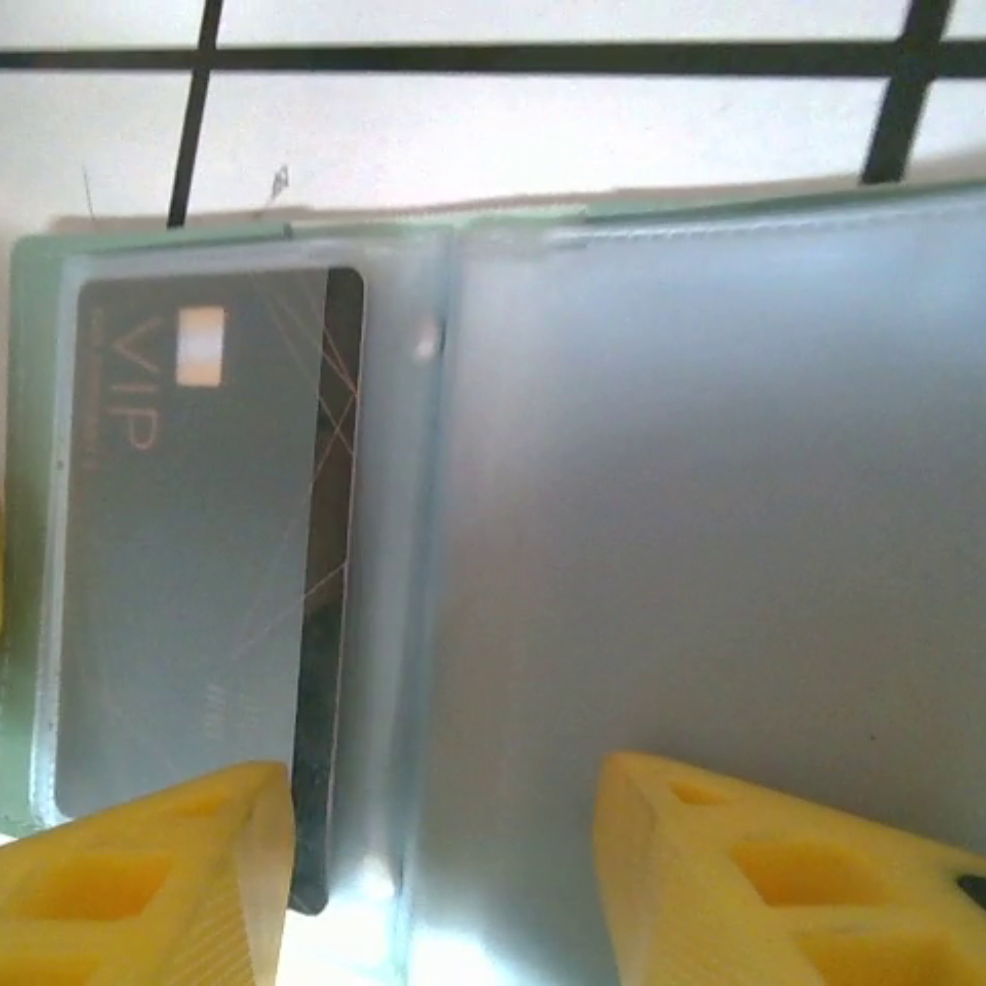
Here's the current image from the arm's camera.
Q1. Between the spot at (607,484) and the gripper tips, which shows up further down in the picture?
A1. the gripper tips

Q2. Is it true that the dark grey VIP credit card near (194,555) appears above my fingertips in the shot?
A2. yes

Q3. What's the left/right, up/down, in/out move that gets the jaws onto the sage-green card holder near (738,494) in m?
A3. right: 0.031 m, then up: 0.034 m, then forward: 0.011 m

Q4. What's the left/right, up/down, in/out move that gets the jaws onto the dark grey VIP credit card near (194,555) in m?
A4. left: 0.038 m, then up: 0.010 m, then forward: 0.039 m

